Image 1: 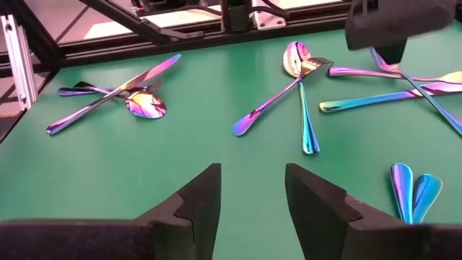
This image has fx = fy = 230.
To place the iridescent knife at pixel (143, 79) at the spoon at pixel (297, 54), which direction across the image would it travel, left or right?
Right

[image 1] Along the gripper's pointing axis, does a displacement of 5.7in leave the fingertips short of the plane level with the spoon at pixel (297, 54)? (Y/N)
Y

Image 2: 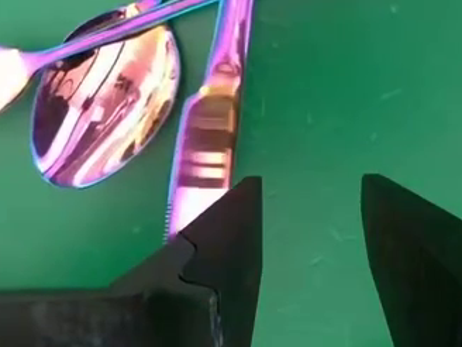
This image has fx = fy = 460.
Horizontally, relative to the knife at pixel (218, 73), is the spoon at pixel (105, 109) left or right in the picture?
Left

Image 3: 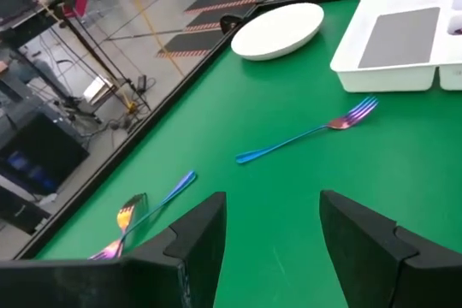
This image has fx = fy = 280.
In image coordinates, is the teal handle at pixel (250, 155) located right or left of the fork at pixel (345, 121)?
Left

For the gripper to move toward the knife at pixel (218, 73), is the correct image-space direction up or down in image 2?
Up

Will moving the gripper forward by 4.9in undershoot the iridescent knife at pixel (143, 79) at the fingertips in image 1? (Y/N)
Y

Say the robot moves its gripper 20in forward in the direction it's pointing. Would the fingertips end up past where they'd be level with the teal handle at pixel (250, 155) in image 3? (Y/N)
Y

